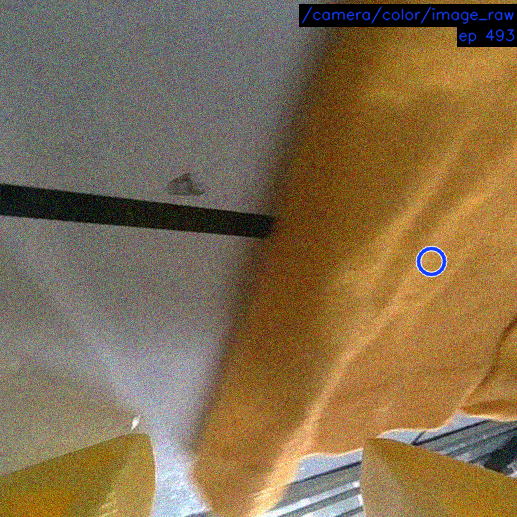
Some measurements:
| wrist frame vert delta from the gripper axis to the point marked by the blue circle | 1.4 inches up |
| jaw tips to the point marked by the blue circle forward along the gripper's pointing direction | 0.8 inches |
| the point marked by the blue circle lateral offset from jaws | 1.4 inches to the right |
